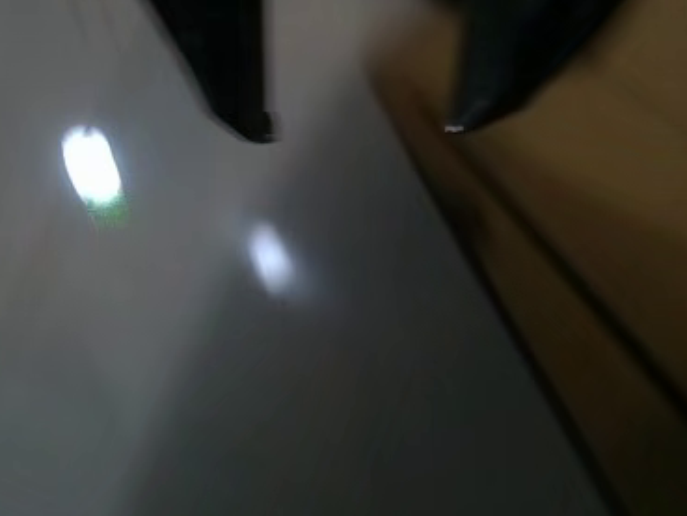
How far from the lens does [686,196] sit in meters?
0.86

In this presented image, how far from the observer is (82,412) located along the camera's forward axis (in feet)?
2.85

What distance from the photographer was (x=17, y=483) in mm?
858

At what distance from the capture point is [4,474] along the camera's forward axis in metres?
0.87

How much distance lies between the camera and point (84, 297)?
0.86 m

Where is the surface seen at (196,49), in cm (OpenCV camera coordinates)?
(-1.8, -2.6, 9.0)

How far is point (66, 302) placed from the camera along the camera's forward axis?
0.88m

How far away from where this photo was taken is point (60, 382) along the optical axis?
2.913 ft

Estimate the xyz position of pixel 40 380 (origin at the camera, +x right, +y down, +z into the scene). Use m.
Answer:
(-0.377, 0.153, 0.902)

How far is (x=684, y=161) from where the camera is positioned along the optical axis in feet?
2.85

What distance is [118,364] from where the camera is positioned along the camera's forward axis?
2.806 ft

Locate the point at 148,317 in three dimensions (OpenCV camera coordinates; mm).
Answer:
(-229, 69, 855)

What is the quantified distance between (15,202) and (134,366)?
9.79 inches
